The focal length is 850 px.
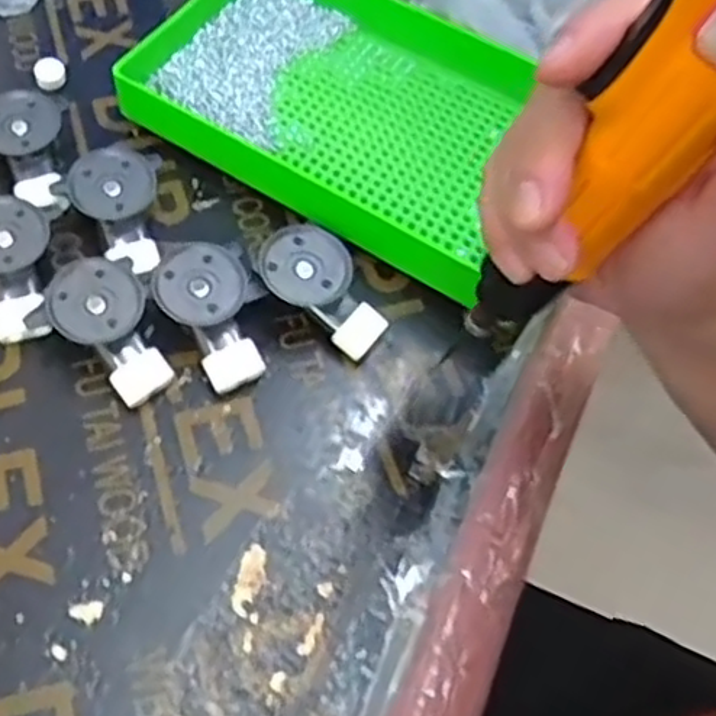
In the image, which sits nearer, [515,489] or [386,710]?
[386,710]

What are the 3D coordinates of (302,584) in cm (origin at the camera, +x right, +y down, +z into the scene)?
(-2.4, 9.1, 36.2)

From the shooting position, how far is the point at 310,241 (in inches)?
16.07

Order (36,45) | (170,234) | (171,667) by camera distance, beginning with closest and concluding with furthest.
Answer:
(171,667), (170,234), (36,45)

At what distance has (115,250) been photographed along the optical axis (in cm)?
40.5

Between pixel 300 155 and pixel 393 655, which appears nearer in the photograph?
pixel 393 655

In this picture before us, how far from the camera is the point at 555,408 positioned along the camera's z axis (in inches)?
16.25

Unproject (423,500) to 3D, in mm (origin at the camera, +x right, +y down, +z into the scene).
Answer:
(27, 60, 386)

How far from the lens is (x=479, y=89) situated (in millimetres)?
492

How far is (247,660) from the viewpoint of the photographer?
1.131 ft

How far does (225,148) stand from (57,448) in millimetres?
170

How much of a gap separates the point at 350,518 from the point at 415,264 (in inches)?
4.90

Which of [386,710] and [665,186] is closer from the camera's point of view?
[665,186]

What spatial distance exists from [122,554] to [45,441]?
0.06 meters

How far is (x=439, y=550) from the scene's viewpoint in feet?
1.24

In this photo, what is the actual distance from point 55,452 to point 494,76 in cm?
31.5

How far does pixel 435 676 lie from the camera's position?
13.59 inches

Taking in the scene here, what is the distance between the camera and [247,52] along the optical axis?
476 mm

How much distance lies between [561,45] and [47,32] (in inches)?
14.45

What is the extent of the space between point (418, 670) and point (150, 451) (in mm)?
138

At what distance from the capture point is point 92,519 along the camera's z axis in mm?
358

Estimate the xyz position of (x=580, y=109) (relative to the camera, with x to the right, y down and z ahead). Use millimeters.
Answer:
(64, -73, 254)

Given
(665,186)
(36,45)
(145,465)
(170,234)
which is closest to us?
(665,186)
